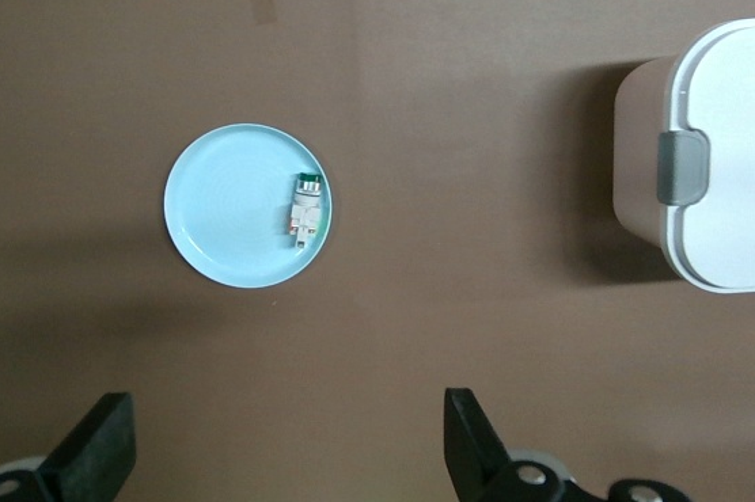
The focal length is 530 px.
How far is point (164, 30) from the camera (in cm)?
56.1
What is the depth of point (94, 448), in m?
0.124
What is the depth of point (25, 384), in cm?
62.6
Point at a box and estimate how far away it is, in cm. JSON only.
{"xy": [717, 102], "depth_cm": 43.7}
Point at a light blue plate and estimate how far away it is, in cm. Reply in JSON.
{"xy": [226, 212], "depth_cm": 59.4}
